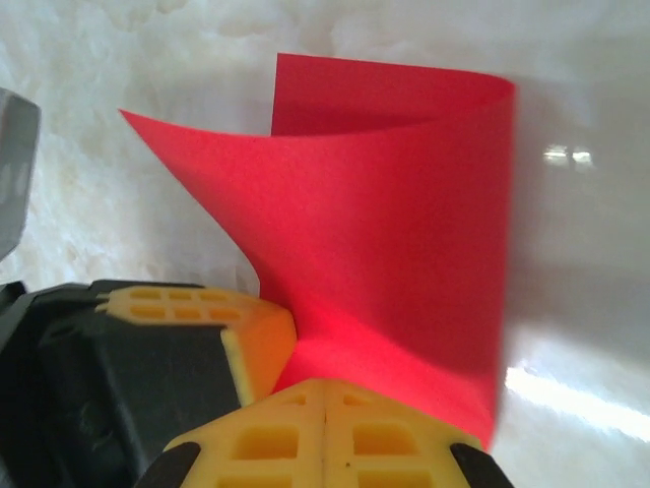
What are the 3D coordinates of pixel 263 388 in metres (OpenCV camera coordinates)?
(-0.019, 0.043, 0.123)

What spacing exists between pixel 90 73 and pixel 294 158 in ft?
0.432

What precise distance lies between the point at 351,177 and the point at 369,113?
0.062 feet

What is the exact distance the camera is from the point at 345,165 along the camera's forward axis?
0.120 metres

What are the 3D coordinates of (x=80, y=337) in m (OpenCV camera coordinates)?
(-0.065, 0.024, 0.106)

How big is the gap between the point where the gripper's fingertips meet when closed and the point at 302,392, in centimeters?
1.3

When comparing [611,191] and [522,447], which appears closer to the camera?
[611,191]

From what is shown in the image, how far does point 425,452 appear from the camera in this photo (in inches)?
2.40

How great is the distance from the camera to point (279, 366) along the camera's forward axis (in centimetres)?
13.5

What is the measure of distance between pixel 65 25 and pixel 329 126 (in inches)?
6.49

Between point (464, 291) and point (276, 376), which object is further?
point (276, 376)

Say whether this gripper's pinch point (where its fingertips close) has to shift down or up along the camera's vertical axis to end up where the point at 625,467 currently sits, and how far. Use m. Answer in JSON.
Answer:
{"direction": "down", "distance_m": 0.019}

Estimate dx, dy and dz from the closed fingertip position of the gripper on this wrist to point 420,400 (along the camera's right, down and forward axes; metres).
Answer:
(0.030, 0.014, 0.035)

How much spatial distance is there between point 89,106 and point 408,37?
0.172 m

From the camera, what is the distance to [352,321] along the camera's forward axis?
5.25 inches

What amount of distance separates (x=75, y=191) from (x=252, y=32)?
164 mm

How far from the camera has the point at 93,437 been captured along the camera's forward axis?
10.3 centimetres

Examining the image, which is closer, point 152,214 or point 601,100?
point 601,100

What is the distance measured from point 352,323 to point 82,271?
203 mm

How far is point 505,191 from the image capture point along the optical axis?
0.318 ft

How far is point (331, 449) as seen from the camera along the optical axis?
0.062 m

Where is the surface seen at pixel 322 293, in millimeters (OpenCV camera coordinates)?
(-1, 15, 138)

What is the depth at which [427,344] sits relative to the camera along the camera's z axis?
0.119 m

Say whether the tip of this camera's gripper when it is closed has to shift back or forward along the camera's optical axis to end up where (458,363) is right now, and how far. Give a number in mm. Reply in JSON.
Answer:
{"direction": "forward", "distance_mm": 22}

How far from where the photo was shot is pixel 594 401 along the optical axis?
0.098 metres

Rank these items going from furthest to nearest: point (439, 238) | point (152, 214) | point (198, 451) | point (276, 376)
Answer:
point (152, 214) > point (276, 376) > point (439, 238) > point (198, 451)

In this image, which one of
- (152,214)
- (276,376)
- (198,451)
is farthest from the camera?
(152,214)
